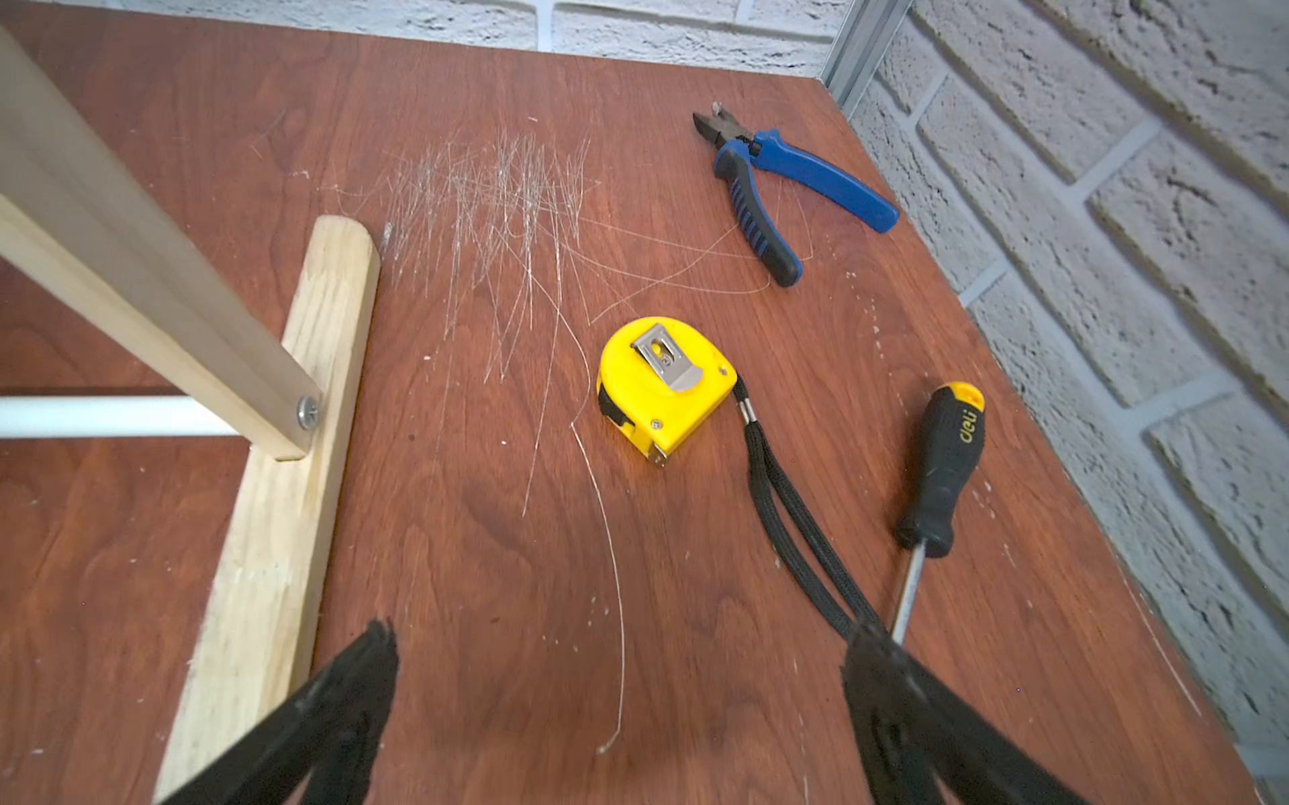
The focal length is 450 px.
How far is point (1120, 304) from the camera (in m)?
0.26
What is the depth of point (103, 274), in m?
0.10
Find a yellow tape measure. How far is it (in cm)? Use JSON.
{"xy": [662, 390], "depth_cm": 19.5}
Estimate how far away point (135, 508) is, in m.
0.16
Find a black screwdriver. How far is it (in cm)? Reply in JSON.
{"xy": [941, 467], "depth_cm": 21.0}
